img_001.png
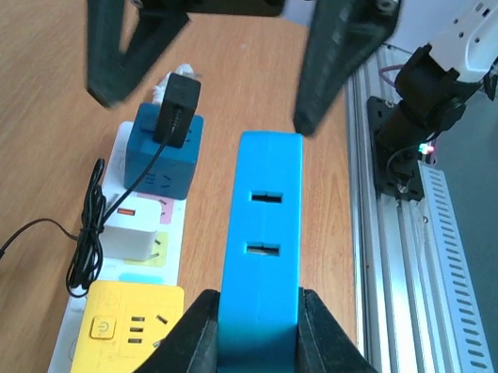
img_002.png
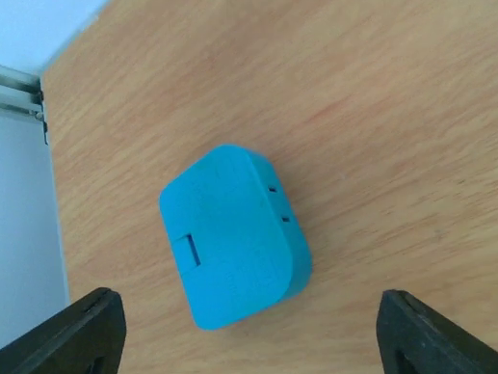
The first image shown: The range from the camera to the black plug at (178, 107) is 28 centimeters.
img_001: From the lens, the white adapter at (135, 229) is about 27 centimeters away.
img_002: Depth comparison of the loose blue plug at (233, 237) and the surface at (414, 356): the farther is the loose blue plug at (233, 237).
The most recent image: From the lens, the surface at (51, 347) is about 7 centimeters away.
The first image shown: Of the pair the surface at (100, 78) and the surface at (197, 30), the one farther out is the surface at (197, 30).
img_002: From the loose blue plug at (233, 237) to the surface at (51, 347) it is 8 centimeters.
